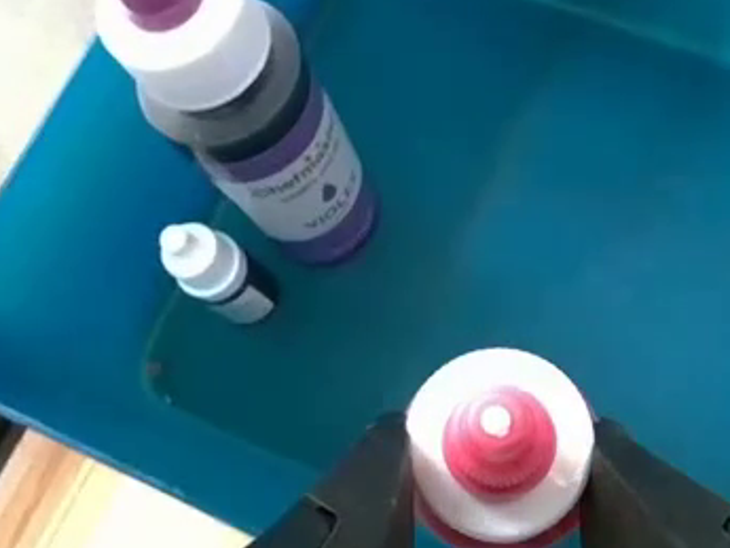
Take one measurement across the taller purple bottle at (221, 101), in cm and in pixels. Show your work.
Real span: about 3.2 cm
Opposite edges: (166, 134), (301, 56)
Span in the image = sqrt((301 - 166)^2 + (134 - 56)^2) = 156 px
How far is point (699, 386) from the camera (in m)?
0.191
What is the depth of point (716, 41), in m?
0.204
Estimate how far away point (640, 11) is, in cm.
20.8
